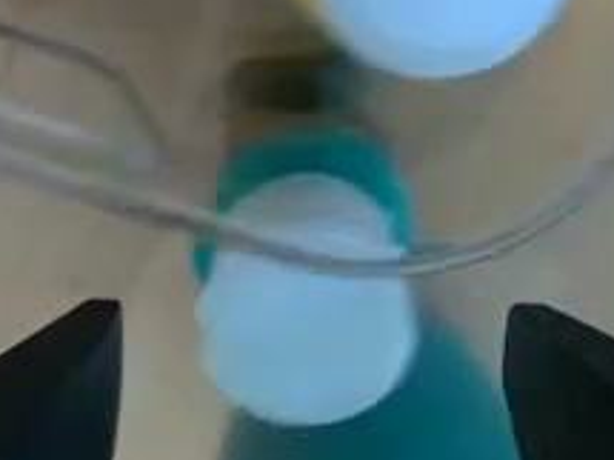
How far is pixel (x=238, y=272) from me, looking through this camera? 11.3 centimetres
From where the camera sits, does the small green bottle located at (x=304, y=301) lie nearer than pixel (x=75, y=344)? no
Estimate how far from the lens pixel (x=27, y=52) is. 19.9 centimetres
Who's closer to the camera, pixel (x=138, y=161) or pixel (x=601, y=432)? pixel (x=601, y=432)
